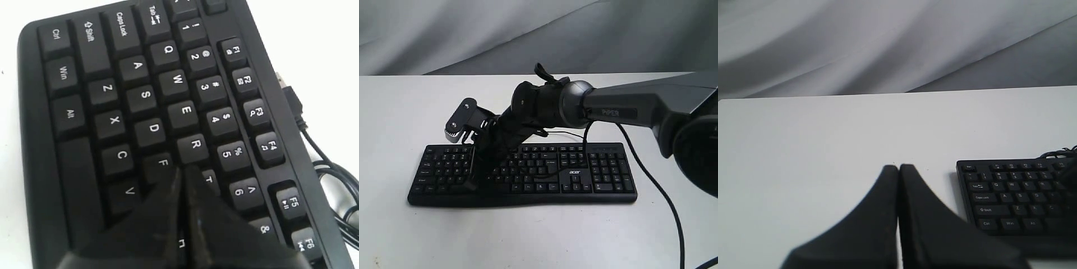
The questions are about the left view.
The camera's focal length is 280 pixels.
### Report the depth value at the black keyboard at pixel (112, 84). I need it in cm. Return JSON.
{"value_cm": 14.9}

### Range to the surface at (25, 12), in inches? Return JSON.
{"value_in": 7.2}

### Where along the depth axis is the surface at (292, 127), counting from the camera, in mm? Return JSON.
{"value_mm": 146}

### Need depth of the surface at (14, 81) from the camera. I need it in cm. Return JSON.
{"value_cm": 17.0}

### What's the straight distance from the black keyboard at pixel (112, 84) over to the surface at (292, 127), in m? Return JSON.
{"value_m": 0.098}

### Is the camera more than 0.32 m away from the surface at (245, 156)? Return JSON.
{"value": false}

